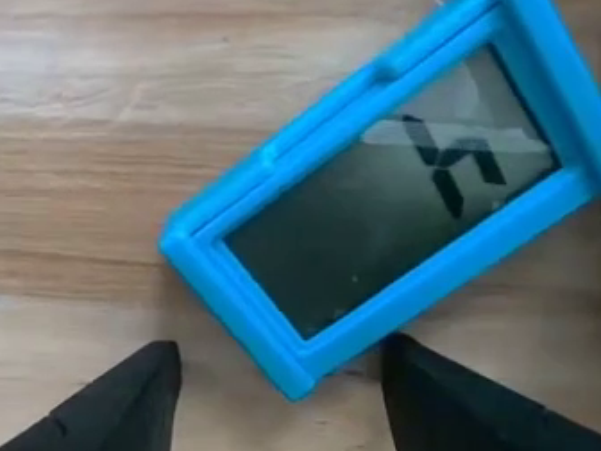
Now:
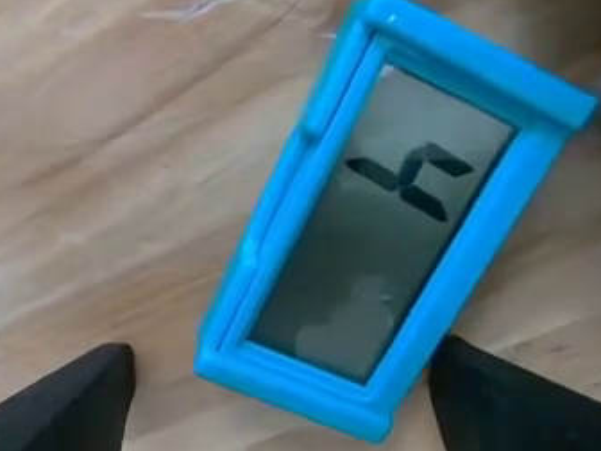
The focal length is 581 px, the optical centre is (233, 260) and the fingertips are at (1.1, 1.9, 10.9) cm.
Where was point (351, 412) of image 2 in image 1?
[282, 357]
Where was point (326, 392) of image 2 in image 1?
[269, 327]
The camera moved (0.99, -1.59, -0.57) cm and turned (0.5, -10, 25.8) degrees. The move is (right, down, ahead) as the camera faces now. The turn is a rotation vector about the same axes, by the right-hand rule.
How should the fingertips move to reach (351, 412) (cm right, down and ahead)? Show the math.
Match in image 1: (282, 357)
Lens distortion: small
Without the rotation = (282, 357) rotated by (-0.5, 10, -25.8) degrees = (424, 310)
Shift in y = 310 - 412 = -102 px
Pixels from centre = 310 - 260 = 50 px
Depth = (focal length · move down - pixels from centre · move ahead) / shift = (581 · (-1.59) - 50 · (-0.57)) / (-102) = (-923.79 - (-28.5)) / (-102) = -895.29 / (-102) = 8.8 cm
Right of the camera = (x - centre x) · depth / focal length = (351 - 233) · 8.8 / 581 = 1.8 cm
Down from the camera = (y - centre y) · depth / focal length = (412 - 260) · 8.8 / 581 = 2.3 cm
Offset = (right, down, depth) - fingertips = (1.8, 2.3, 8.8) - (1.1, 1.9, 10.9) = (0.7, 0.4, -2.1) cm
Would the fingertips close on that exact spot? yes
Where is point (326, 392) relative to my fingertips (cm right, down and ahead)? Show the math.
Match in image 1: (269, 327)
Lens distortion: small
Without the rotation = (269, 327) rotated by (-0.5, 10, -25.8) degrees = (398, 288)
Shift in y = 288 - 392 = -104 px
Pixels from centre = 288 - 260 = 28 px
Depth = (focal length · move down - pixels from centre · move ahead) / shift = (581 · (-1.59) - 28 · (-0.57)) / (-104) = (-923.79 - (-15.96)) / (-104) = -907.83 / (-104) = 8.7 cm
Right of the camera = (x - centre x) · depth / focal length = (326 - 233) · 8.7 / 581 = 1.4 cm
Down from the camera = (y - centre y) · depth / focal length = (392 - 260) · 8.7 / 581 = 2.0 cm
Offset = (right, down, depth) - fingertips = (1.4, 2.0, 8.7) - (1.1, 1.9, 10.9) = (0.3, 0.1, -2.2) cm
Would the fingertips close on that exact spot? yes
